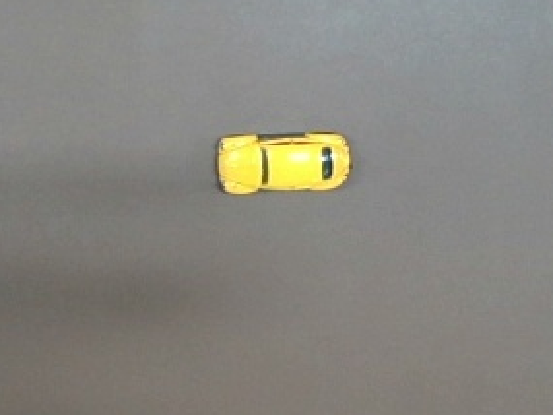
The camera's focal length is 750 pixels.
How far do you reckon the point at (113, 45) is from the point at (162, 225)? Report lengths in m. 0.154
Let me know the depth of the point at (352, 169). Report lengths in m. 0.628
Can you tell how far the point at (162, 225) is from the camera? Report lengths in m. 0.633
Determine whether the point at (152, 57) is located at a distance greater than 1 m from the camera. no
